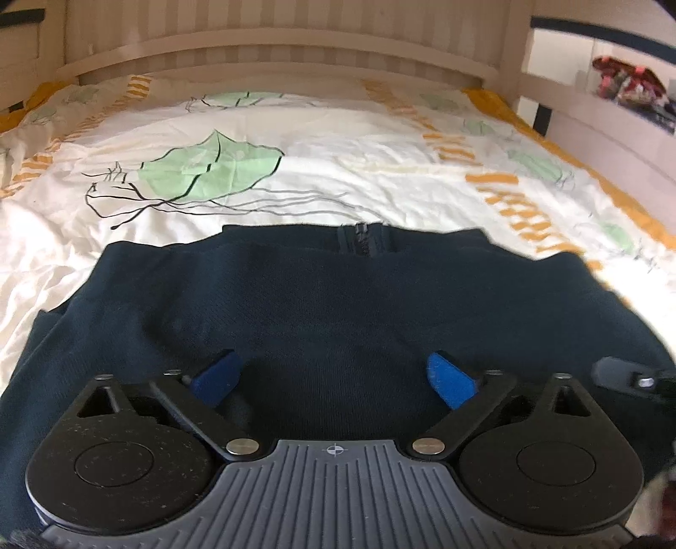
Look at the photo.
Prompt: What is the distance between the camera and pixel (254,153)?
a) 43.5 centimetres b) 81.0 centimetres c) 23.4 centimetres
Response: a

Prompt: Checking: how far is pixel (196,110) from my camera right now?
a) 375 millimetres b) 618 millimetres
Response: b

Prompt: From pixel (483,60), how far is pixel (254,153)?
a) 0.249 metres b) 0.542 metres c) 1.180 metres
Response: c

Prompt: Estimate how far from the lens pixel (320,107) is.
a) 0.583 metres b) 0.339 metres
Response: a

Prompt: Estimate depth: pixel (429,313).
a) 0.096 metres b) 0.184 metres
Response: b

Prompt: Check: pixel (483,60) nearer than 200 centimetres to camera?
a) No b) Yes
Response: b

